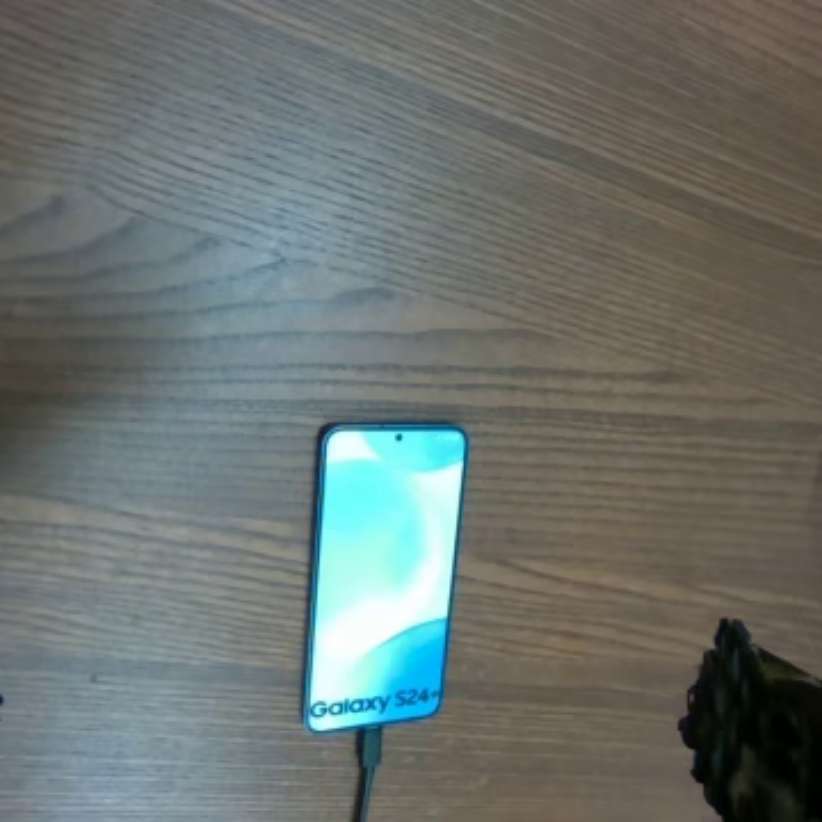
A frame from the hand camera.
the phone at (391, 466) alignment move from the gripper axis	right: 0.7 inches, then down: 4.3 inches
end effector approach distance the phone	9.4 inches
